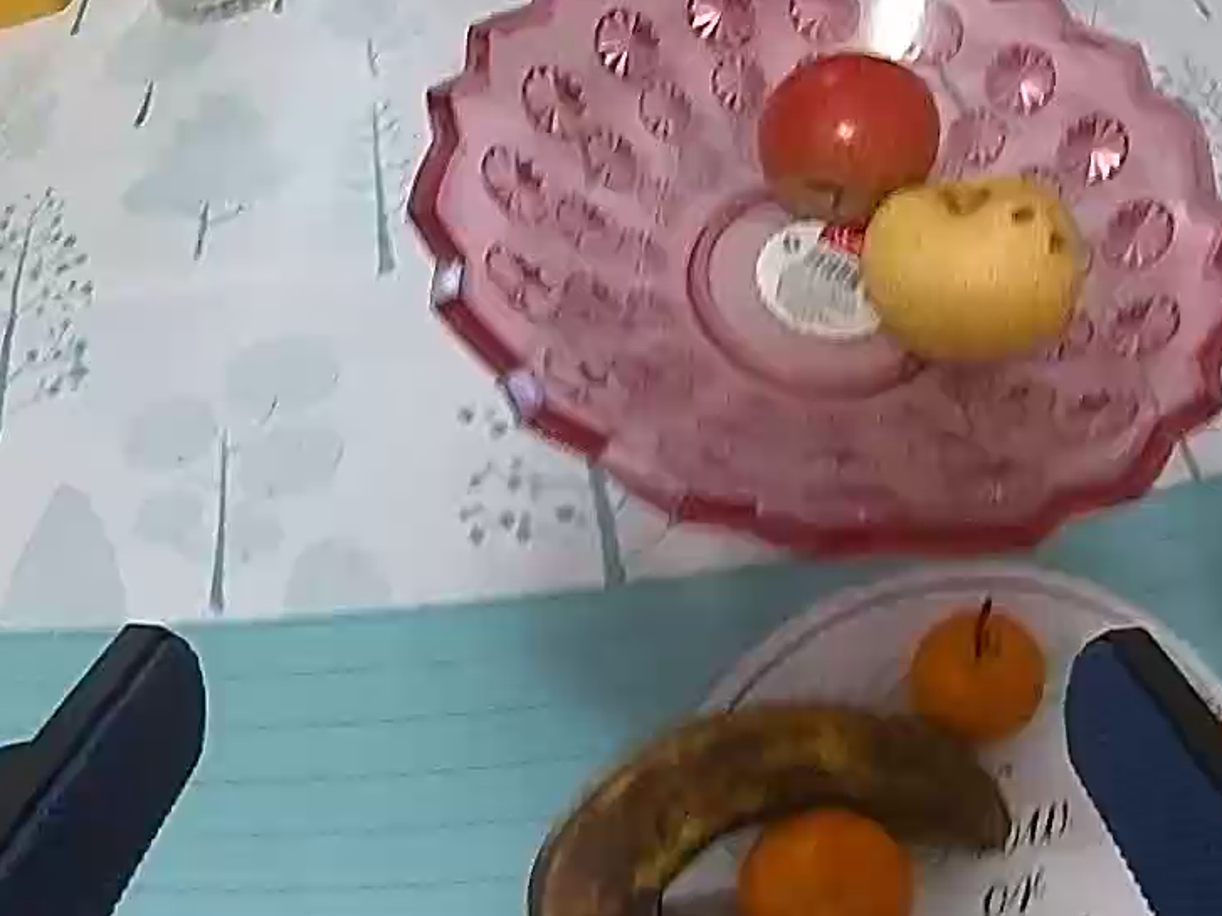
<question>Holding which one near the lens would still let the robot see more of the scene, the pink plate at (605, 232) or the red apple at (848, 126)?
(a) the pink plate
(b) the red apple</question>
<answer>b</answer>
<question>If you resized a life-size image of the red apple to match the actual dimensions of the pink plate at (605, 232), would you be enlarging it?
(a) yes
(b) no</question>
<answer>a</answer>
